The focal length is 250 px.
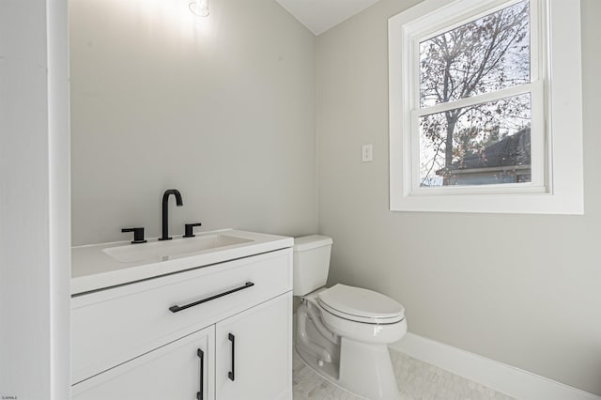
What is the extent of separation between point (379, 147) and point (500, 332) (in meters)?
1.25

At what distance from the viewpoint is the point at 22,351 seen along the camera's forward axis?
24 cm

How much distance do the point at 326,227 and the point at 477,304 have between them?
106 centimetres

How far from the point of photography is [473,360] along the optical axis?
1.39 meters

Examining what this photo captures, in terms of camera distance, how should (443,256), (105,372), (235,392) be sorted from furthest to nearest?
(443,256) > (235,392) > (105,372)

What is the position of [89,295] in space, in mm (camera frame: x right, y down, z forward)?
(-491, 222, 580)

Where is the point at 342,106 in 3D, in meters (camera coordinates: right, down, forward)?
(0.32, -0.72, 1.92)

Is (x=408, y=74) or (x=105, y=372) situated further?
(x=408, y=74)

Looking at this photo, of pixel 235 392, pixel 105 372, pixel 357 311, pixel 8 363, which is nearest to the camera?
pixel 8 363

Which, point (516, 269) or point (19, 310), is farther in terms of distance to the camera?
point (516, 269)

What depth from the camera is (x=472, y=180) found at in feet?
4.75

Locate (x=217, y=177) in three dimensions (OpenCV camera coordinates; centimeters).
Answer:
(-45, -12, 136)

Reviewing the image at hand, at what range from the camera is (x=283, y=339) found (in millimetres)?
1098

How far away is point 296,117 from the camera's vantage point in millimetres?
1865

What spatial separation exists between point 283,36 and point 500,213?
1.75 meters

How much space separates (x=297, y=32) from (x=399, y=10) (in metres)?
0.72

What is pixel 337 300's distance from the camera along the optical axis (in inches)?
54.4

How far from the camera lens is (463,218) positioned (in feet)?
4.66

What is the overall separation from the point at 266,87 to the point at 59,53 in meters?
1.48

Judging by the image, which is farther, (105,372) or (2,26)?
(105,372)

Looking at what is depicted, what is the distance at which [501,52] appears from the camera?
54.3 inches

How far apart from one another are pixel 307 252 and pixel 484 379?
3.85ft

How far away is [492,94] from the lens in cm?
138
